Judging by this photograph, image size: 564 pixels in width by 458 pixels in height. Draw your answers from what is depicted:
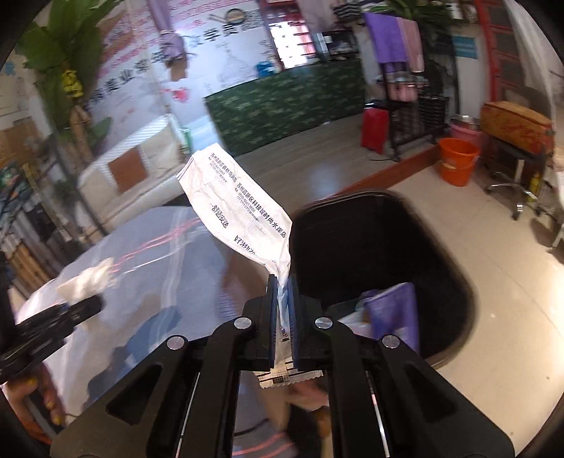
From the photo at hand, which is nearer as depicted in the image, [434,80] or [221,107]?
[434,80]

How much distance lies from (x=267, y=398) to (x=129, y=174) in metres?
2.028

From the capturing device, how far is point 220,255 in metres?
0.267

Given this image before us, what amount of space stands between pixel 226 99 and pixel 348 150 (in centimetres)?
130.9

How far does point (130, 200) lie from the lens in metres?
1.267

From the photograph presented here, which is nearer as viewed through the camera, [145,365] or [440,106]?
[145,365]

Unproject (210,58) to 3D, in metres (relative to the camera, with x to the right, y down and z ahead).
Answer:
(-0.857, -1.973, 1.834)

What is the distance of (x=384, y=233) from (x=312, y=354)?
14.16 inches

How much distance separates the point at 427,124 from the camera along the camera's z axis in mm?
1315

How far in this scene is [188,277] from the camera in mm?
256

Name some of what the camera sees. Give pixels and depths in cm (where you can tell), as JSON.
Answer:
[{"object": "stool", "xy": [510, 183]}, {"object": "white printed paper wrapper", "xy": [239, 208], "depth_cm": 13.5}, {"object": "purple bag", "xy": [391, 310], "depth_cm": 33.4}, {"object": "orange bucket", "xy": [458, 162], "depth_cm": 100.9}, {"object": "tissue", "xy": [86, 282]}, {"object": "black trash bin", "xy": [440, 254], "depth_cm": 22.0}]

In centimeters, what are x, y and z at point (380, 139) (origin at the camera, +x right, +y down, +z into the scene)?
(68.4, -63.6, 135.8)

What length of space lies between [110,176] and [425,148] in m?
2.663

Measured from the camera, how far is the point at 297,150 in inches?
73.18

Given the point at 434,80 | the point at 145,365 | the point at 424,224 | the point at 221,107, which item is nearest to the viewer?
the point at 145,365

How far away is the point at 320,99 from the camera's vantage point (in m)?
2.132

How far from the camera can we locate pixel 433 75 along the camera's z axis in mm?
1142

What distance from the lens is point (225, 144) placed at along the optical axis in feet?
6.912
